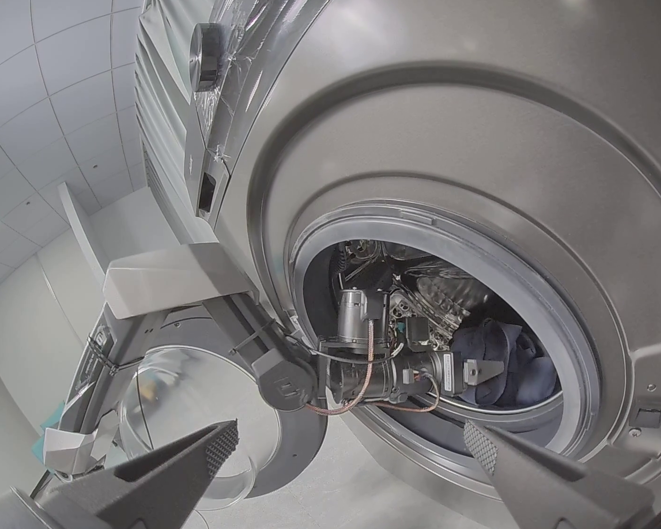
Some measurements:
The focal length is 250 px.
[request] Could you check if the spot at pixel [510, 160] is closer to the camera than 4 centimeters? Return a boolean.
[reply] false
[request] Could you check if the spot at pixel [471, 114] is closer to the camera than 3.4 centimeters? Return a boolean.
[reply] false
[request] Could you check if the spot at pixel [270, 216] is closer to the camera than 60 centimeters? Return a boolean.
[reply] true
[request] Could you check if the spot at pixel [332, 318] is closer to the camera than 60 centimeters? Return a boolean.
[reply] true
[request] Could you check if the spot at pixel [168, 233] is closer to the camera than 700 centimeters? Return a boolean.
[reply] true
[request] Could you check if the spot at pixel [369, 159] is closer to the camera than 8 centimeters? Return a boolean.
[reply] false
